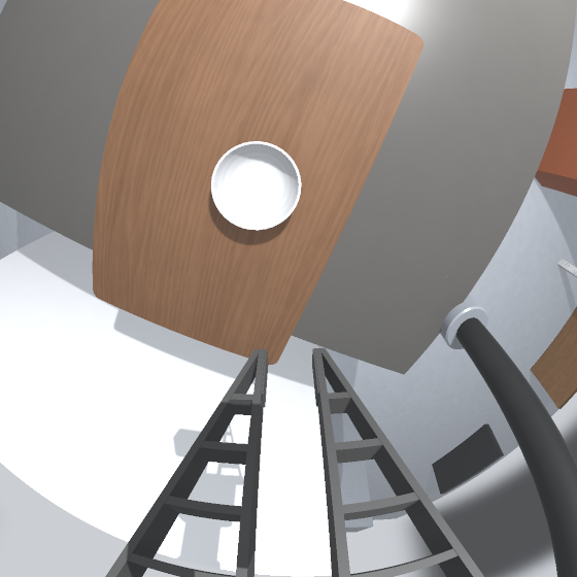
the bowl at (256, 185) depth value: 303 mm
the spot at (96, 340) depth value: 555 mm
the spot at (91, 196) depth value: 310 mm
